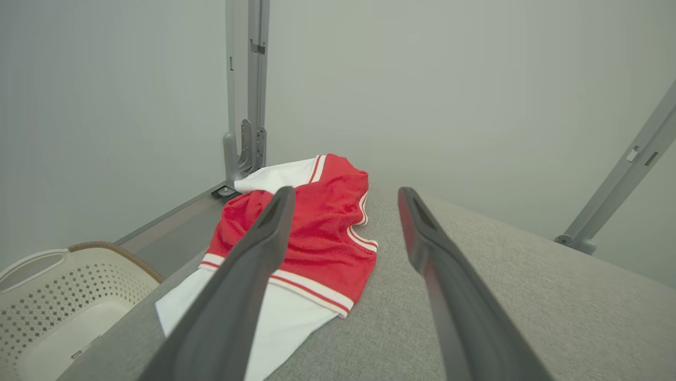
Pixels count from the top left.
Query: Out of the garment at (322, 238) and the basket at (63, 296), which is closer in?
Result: garment
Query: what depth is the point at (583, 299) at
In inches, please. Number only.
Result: 11.4
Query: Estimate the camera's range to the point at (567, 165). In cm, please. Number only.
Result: 59.6
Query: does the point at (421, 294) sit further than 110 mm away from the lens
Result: yes
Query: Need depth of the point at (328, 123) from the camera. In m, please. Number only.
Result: 0.799
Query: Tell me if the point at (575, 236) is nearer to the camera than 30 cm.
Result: no
